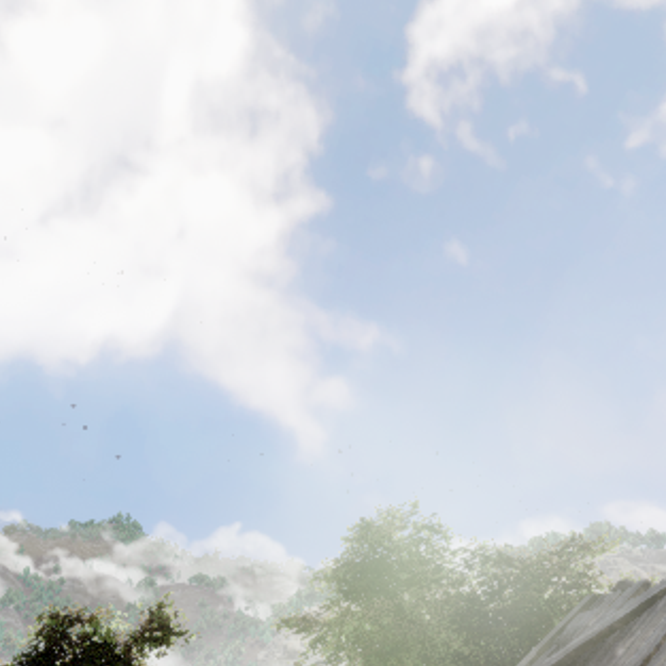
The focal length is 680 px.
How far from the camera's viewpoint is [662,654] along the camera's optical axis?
6881 millimetres

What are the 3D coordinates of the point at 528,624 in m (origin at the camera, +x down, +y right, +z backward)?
(6.77, 4.37, -15.41)

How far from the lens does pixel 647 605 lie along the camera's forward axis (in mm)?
8311

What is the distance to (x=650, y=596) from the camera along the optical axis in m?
8.32

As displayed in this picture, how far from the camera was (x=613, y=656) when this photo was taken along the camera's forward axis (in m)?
7.88

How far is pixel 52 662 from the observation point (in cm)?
1520

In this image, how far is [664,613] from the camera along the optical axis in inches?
305

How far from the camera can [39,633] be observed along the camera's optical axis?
14.5 m

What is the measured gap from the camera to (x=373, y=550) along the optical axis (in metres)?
16.4

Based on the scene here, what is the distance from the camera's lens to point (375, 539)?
642 inches
